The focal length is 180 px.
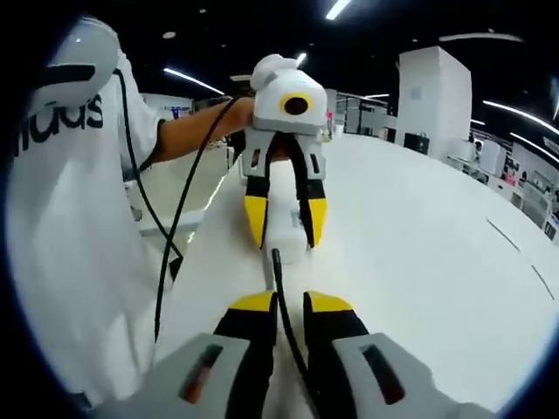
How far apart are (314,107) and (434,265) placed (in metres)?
0.220

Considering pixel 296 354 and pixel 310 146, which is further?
pixel 310 146

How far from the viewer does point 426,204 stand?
0.301 meters

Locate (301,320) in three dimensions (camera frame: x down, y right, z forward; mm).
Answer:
(80, 9, 120)

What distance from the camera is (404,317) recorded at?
0.368ft

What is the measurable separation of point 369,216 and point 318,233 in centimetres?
11.8

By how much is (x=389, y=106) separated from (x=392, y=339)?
4258 millimetres

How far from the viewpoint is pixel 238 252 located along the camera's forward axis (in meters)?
0.185

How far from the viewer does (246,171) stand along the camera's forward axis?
18.2 cm

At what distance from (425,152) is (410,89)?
4.210 ft

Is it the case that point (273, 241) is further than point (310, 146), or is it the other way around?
point (310, 146)

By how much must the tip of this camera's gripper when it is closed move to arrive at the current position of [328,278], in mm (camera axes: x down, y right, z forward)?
(4, 24, 30)

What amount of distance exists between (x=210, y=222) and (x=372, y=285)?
20.9 centimetres

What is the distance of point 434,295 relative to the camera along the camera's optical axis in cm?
12.5

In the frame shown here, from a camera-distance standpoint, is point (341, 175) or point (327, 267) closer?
point (327, 267)

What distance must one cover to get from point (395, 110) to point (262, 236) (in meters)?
4.026

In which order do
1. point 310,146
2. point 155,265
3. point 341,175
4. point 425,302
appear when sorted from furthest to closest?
point 341,175
point 155,265
point 310,146
point 425,302

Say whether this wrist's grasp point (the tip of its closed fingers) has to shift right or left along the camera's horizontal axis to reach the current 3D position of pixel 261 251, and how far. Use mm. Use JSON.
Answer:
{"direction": "left", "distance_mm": 40}

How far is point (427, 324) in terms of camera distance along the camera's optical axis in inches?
3.96

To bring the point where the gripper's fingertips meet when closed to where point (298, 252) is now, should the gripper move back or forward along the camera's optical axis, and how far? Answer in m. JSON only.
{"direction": "forward", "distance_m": 0.041}

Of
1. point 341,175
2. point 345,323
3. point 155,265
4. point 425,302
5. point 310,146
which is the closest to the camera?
point 345,323

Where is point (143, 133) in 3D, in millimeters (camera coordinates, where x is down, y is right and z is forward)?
(-146, -268, 236)

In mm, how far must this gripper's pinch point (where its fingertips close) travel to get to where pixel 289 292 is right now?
22

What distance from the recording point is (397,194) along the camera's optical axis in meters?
0.338

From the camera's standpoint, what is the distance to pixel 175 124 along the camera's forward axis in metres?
0.266

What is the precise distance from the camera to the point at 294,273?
0.534 ft

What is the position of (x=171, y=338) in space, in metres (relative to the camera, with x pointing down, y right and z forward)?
(0.094, -0.088, 0.092)
